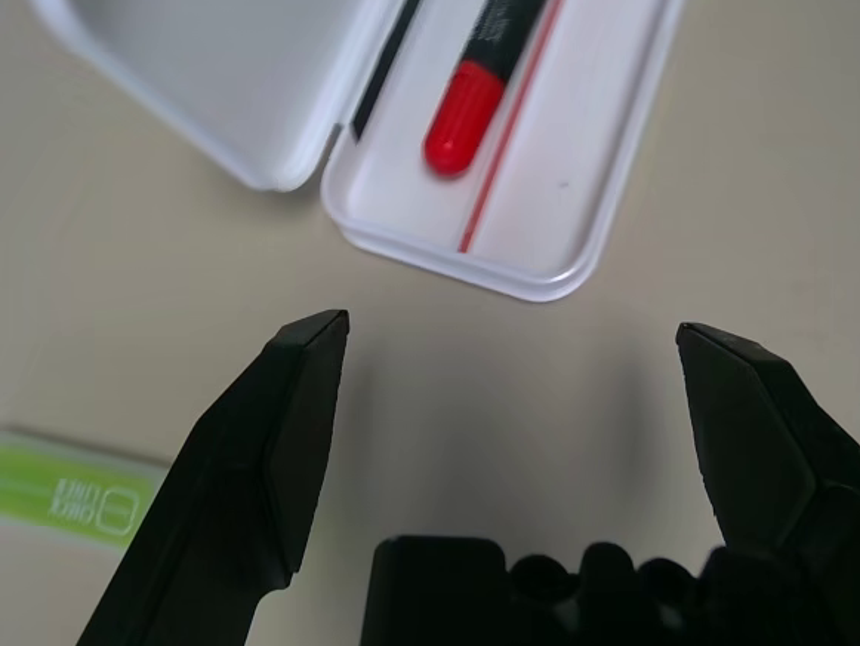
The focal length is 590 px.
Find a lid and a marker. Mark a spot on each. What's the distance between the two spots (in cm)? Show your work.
Lid: at (252, 52), depth ≈ 15.0 cm
Marker: at (511, 12), depth ≈ 19.1 cm
Difference across the image ≈ 7.6 cm
Depth difference = 19.1 - 15.0 = 4.1 cm
Distance = √(difference across the image² + depth difference²) = √(7.6² + 4.1²) = 8.6 cm
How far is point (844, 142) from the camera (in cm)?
18.4
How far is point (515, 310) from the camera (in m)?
0.179
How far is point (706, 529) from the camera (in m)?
0.159
